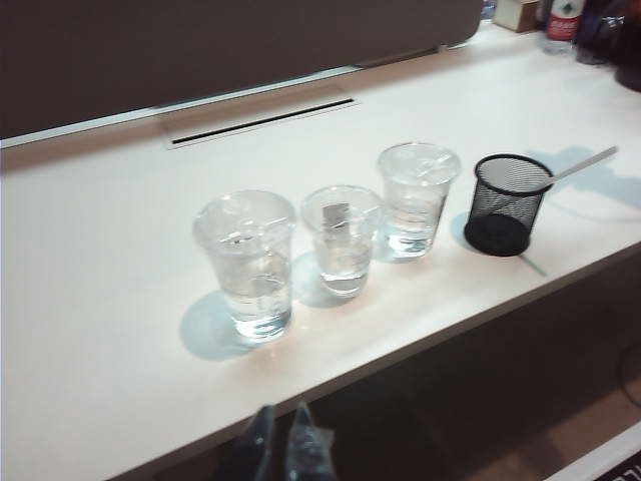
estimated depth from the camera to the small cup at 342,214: 49 centimeters
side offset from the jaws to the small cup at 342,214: Right: 2 centimeters
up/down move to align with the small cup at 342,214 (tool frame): Down: 13 centimeters
